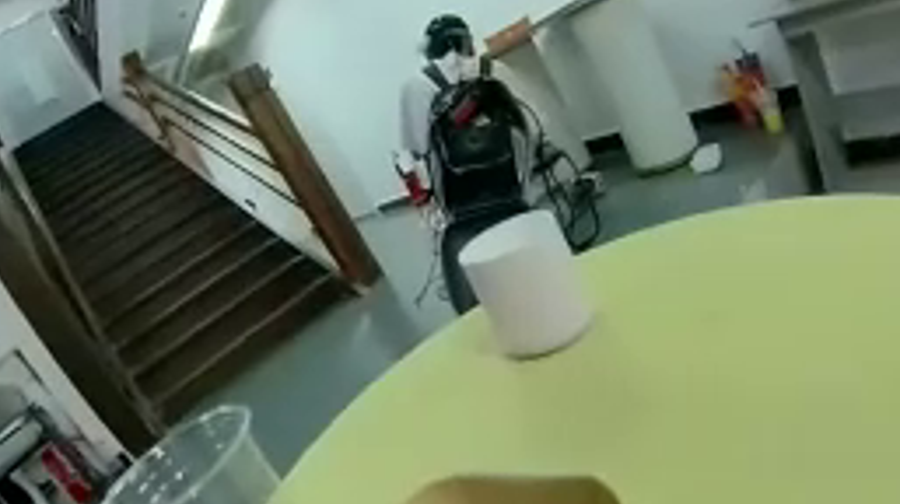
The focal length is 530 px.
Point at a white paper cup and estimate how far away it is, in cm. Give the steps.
Location: (523, 285)
Endpoints: (483, 307), (575, 264)
Span in the image = √((575 - 483)² + (307 - 264)²) = 102 px
True span ≈ 7.5 cm
Distance = focal length × true span / span in the image = 530 × 7.5 / 102 = 39.0 cm
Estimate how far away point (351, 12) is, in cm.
337.6
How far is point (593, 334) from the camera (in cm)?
40.0
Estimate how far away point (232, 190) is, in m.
3.575
